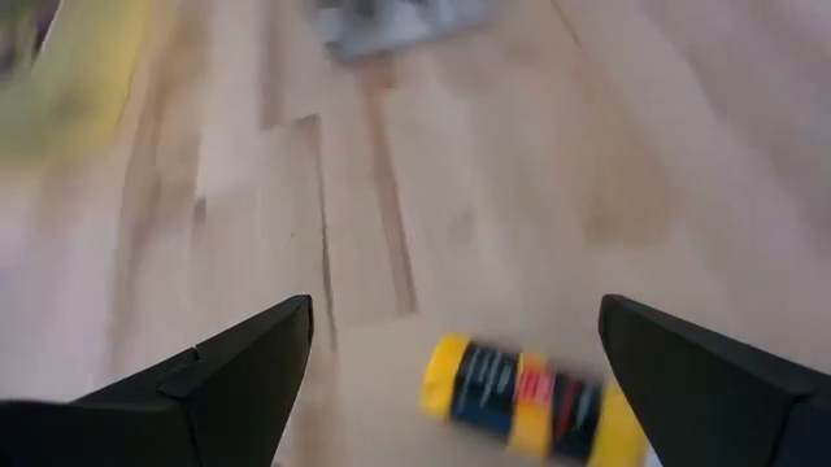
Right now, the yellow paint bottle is 65 mm from the gripper tips.
